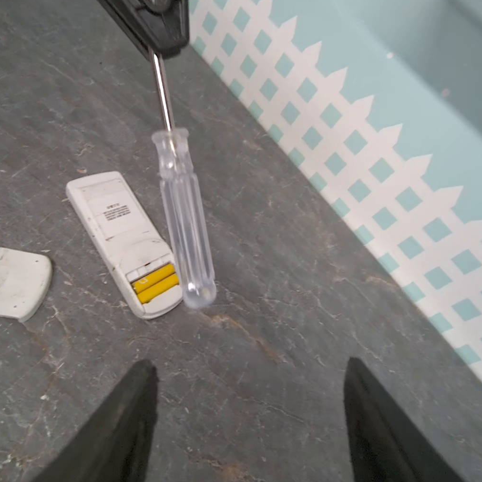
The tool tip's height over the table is 0.19 metres.
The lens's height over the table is 0.28 metres.
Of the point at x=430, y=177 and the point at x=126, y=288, the point at x=126, y=288 is lower.
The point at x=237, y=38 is 0.06 metres above the table.
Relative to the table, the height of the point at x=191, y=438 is 0.00 metres.
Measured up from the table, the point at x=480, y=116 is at 0.23 metres.
